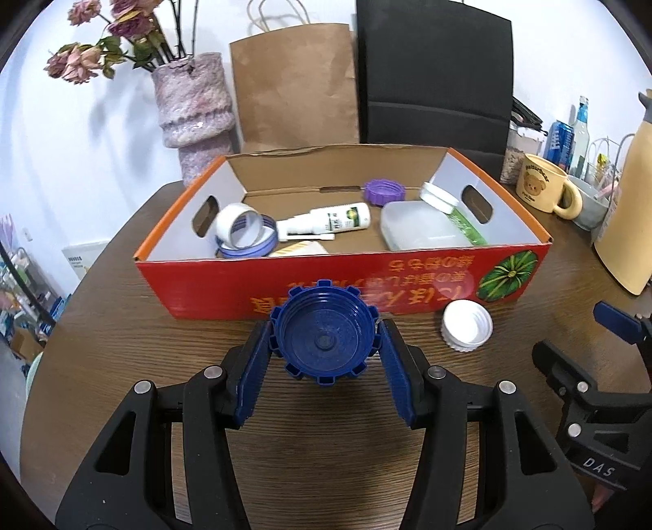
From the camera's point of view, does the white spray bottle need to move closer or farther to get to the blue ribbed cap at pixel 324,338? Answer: closer
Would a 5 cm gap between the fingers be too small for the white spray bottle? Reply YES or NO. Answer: NO
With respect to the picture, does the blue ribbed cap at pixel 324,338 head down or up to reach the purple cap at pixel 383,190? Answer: up
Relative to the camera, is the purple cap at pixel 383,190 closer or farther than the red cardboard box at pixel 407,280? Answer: farther
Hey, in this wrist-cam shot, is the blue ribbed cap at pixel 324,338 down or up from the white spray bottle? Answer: down
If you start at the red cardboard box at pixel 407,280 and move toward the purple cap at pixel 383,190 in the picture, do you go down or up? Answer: up
